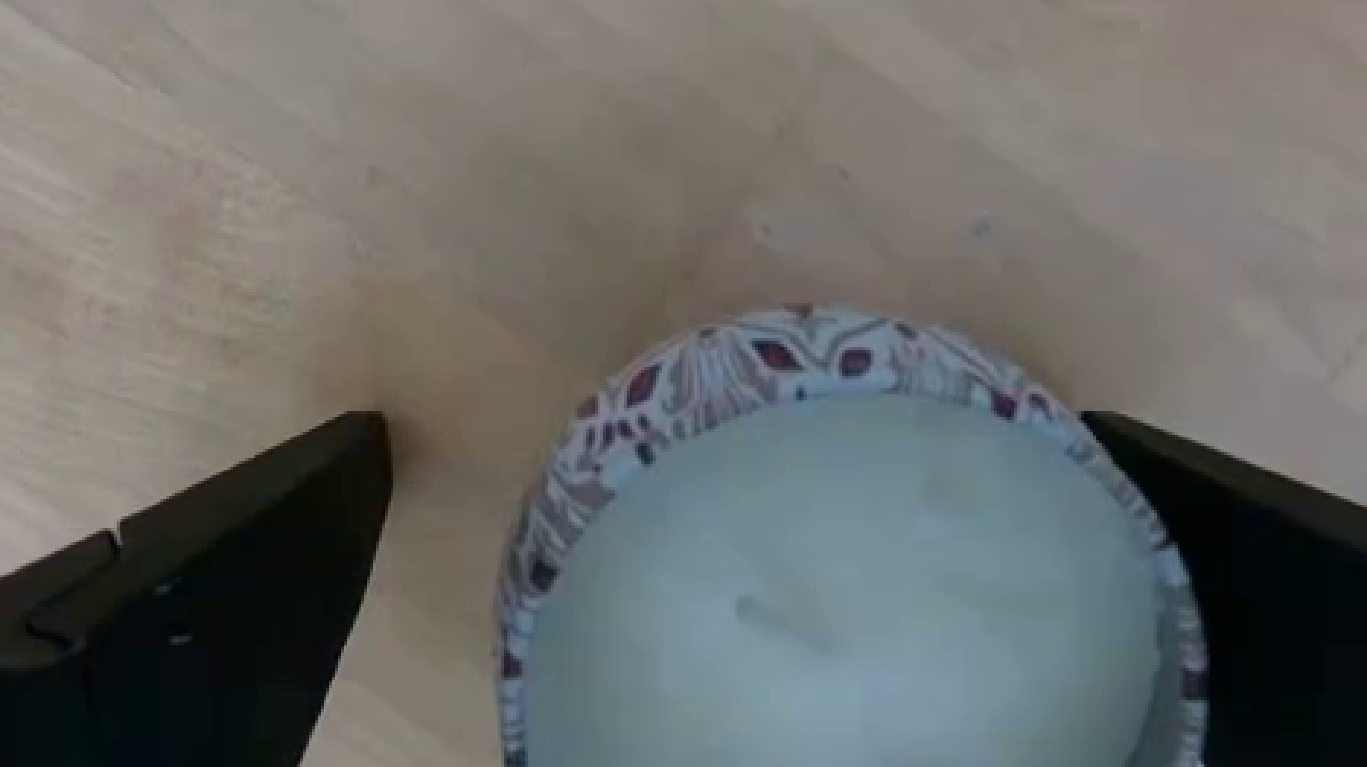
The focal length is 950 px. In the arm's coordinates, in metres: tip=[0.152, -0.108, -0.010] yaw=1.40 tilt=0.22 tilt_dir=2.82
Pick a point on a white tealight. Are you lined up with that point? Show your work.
White tealight: pixel (849, 616)
Going straight down, the gripper lands at: (724, 450)
Error right in the picture ≈ 0.007 m
Error up in the picture ≈ -0.007 m
Picture right, in the arm's axes = (cos(yaw), sin(yaw)) = (cos(1.40), sin(1.40)) = (0.170, 0.985)
Picture up, in the arm's axes = (-sin(yaw), cos(yaw)) = (-0.985, 0.170)
Move = error right * picture right + error up * picture up = 0.007 * (0.170, 0.985) + (-0.007) * (-0.985, 0.170) = (0.008, 0.006) m
Goal = tip + move = (0.152, -0.108) + (0.008, 0.006) = (0.160, -0.102) m
Length of the move = sqrt(0.008^2 + 0.006^2) = 0.010 m
Lined up (within 0.02 m)? 0.010 < 0.02, so yes
